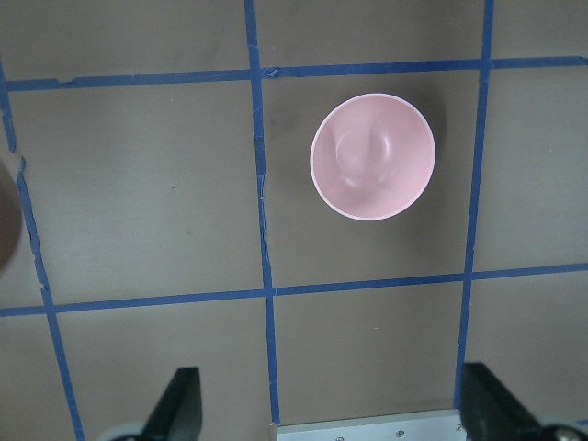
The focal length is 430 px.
Is the bowl at (372,152) on the left or right of the gripper as seen in the photo?
Answer: right
Say the depth of the bowl at (372,152). I need it in inches. Digits only.
Answer: 17.7
Give the vertical distance between the gripper's pointing direction and the bowl at (372,152) in the hand-mounted camera view. I need it in inches. Digits only. Positive means down.
Answer: -4.0
